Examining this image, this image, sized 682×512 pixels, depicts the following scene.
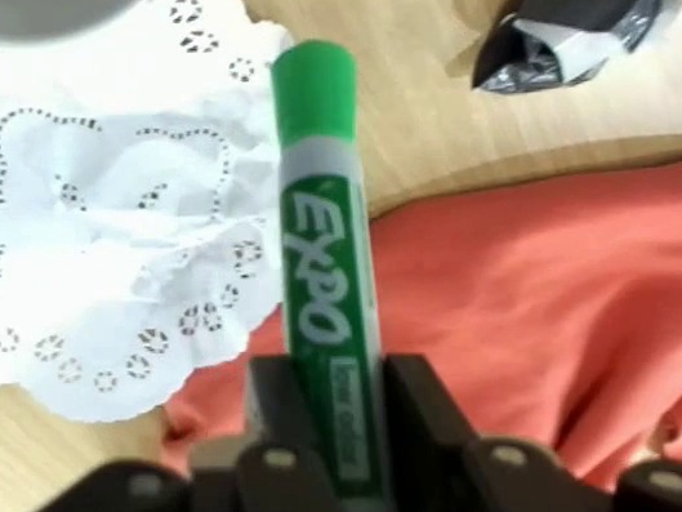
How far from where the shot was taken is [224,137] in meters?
0.39

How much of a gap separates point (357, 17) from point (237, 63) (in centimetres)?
5.7

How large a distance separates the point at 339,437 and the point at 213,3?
23.8cm

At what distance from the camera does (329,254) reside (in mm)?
168

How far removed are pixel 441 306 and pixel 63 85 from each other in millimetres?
203

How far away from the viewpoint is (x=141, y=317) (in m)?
0.43

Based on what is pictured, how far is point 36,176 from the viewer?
0.37 metres

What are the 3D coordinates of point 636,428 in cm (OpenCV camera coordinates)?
(14.9, 9.0, 52.2)

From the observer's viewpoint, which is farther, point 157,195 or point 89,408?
point 89,408

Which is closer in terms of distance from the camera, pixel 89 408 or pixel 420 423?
pixel 420 423

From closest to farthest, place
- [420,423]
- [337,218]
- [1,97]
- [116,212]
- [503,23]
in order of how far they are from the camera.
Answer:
[420,423] → [337,218] → [1,97] → [116,212] → [503,23]

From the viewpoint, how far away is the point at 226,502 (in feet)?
0.40

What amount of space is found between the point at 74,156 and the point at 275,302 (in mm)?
117

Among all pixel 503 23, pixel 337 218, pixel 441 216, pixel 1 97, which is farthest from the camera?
pixel 441 216

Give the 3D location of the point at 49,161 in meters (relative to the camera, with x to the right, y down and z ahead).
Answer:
(-0.118, -0.039, 0.373)

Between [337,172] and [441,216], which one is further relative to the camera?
[441,216]

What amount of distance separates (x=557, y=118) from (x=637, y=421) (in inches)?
6.55

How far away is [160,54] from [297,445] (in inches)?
10.47

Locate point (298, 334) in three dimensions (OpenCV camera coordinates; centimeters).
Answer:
(-0.7, 1.4, 16.4)

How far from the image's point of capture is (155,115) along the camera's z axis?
379 millimetres

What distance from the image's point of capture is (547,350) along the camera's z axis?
49.5 centimetres

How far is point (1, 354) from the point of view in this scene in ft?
1.39

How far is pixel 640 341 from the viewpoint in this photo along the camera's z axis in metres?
0.50
